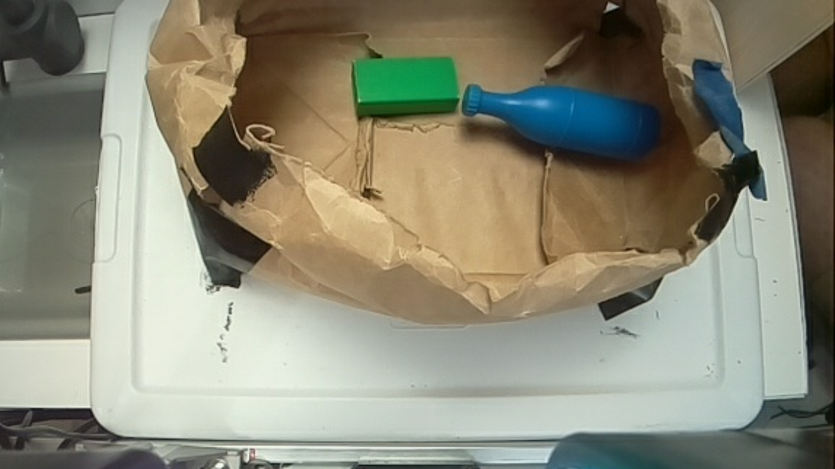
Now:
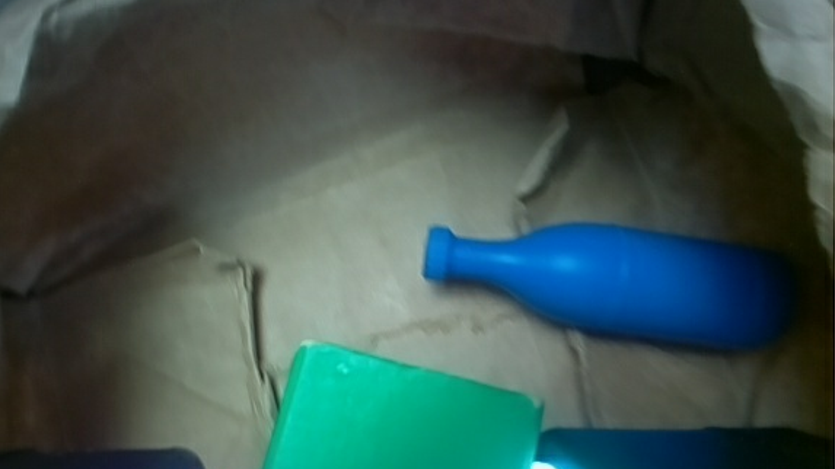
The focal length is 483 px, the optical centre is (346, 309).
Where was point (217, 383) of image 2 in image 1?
[339, 120]
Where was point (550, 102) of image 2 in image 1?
[577, 31]
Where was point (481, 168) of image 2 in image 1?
[528, 55]
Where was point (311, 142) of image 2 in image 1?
[438, 6]
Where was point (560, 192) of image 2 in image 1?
[566, 82]
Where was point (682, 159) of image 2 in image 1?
[637, 84]
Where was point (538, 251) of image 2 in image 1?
[545, 91]
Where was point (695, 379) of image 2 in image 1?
[605, 203]
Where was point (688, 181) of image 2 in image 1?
[636, 97]
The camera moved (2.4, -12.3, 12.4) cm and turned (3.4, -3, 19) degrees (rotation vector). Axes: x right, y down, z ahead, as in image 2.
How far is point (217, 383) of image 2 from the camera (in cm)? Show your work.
Same point in image 1: (339, 120)
Lens distortion: small
With the camera's turn undone = (339, 120) rotated by (-3.4, 3, -19) degrees = (309, 160)
Parallax in y = 160 - 383 = -223 px
Pixels from centre = 160 - 309 = -149 px
Depth = (focal length * move down - pixels from centre * move ahead) / parallax = (483 * (-12.3) - (-149) * 12.4) / (-223) = (-5940.9 - (-1847.6)) / (-223) = -4093.3 / (-223) = 18.4 cm
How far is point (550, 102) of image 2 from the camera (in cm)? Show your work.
Same point in image 1: (577, 31)
Lens distortion: too large to triangulate
Depth ~ 17.6 cm
